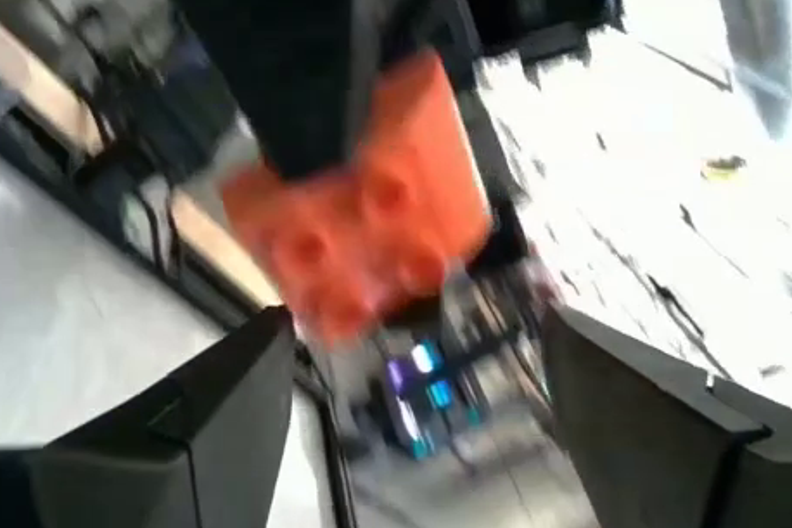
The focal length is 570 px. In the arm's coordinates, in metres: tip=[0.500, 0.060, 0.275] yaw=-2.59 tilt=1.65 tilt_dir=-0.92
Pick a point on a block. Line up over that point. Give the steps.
Block: at (370, 210)
Spot straight below the gripper: below the image
Error right in the image ~ -0.026 m
Error up in the image ~ -0.013 m, ignoring height (the point only appears above the landing spot because of the viewpoint)
Image right, in the arm's axes = (cos(yaw), sin(yaw)) = (cos(-2.59), sin(-2.59)) = (-0.852, -0.524)
Image up, in the arm's axes = (-sin(yaw), cos(yaw)) = (0.524, -0.852)
Move = error right * image right + error up * image up = -0.026 * (-0.852, -0.524) + (-0.013) * (0.524, -0.852) = (0.015, 0.025) m
Target = tip + move = (0.500, 0.060) + (0.015, 0.025) = (0.515, 0.085) m
Length of the move = sqrt(0.015**2 + 0.025**2) = 0.029 m
Lined up before moving (within 0.02 m)? 0.029 >= 0.02, so no
